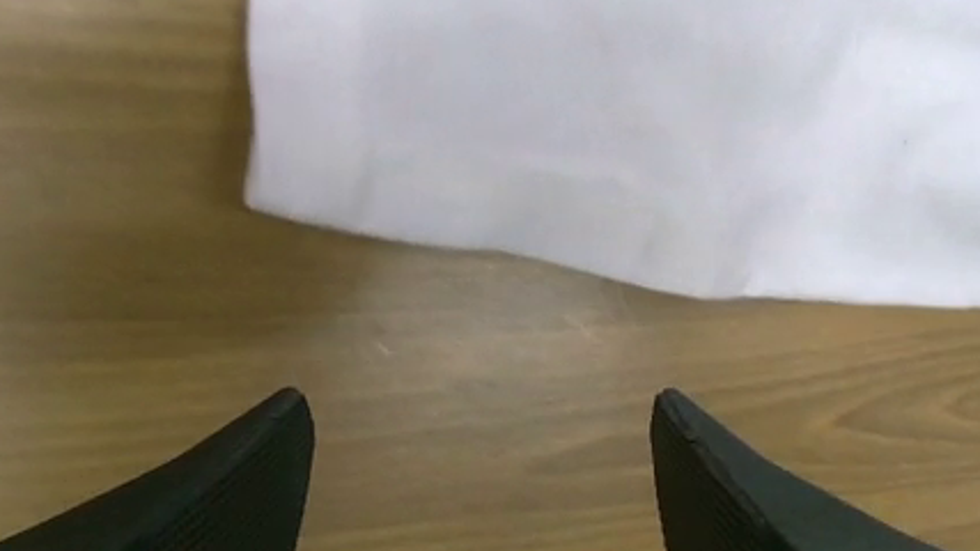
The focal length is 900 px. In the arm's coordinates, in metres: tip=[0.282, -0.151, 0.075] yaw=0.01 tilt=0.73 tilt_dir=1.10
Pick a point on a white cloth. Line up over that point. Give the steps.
White cloth: at (795, 17)
Where the gripper would land: (380, 320)
Offset right in the image ≈ 0.109 m
Offset up in the image ≈ 0.068 m
Image right, in the arm's axes = (cos(yaw), sin(yaw)) = (cos(0.01), sin(0.01)) = (1.000, 0.010)
Image up, in the arm's axes = (-sin(yaw), cos(yaw)) = (-0.010, 1.000)
Move = offset right × image right + offset up × image up = 0.109 × (1.000, 0.010) + 0.068 × (-0.010, 1.000) = (0.108, 0.069) m
Target = tip + move = (0.282, -0.151) + (0.108, 0.069) = (0.390, -0.082) m
Distance to move = √(0.108² + 0.069²) = 0.128 m
Already lined up (within 0.02 m)? 0.128 ≥ 0.02, so no
